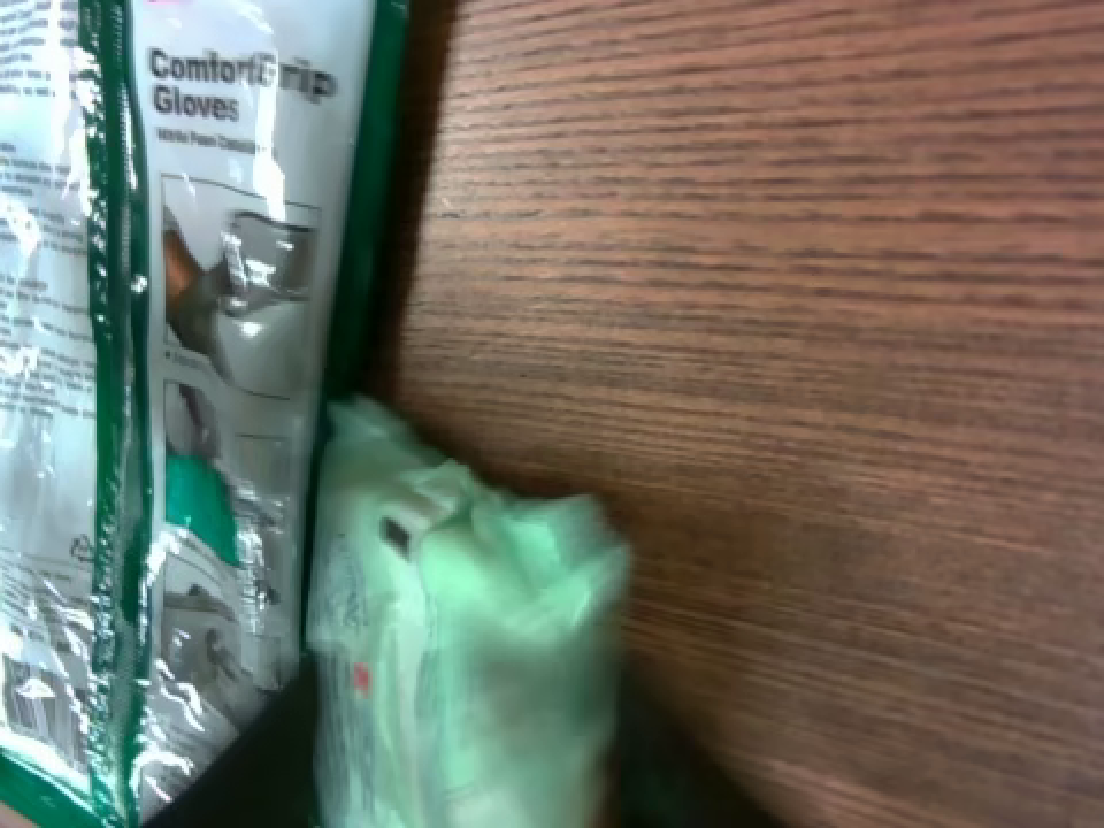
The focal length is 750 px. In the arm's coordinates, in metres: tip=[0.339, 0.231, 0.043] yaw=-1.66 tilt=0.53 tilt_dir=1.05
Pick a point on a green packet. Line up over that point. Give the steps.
Green packet: at (470, 576)
Going straight down, the gripper lands at: (548, 599)
Gap right in the image ≈ -0.013 m
Gap up in the image ≈ 0.002 m
Image right, in the arm's axes = (cos(yaw), sin(yaw)) = (cos(-1.66), sin(-1.66)) = (-0.089, -0.996)
Image up, in the arm's axes = (-sin(yaw), cos(yaw)) = (0.996, -0.089)
Move = gap right × image right + gap up × image up = -0.013 × (-0.089, -0.996) + 0.002 × (0.996, -0.089) = (0.003, 0.013) m
Target = tip + move = (0.339, 0.231) + (0.003, 0.013) = (0.342, 0.244) m
Length of the move = √(0.003² + 0.013²) = 0.013 m
Lined up already (within 0.02 m)? 0.013 < 0.02, so yes
